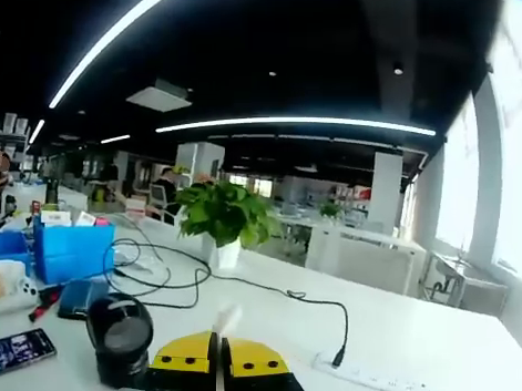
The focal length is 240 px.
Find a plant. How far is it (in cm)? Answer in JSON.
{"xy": [222, 211], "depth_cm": 74.7}
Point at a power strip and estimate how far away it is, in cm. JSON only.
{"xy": [362, 374], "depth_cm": 31.2}
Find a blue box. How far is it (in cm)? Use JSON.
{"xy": [69, 253], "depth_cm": 48.8}
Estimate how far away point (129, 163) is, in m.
5.307
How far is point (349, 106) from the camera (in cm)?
297.3
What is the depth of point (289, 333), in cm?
46.2
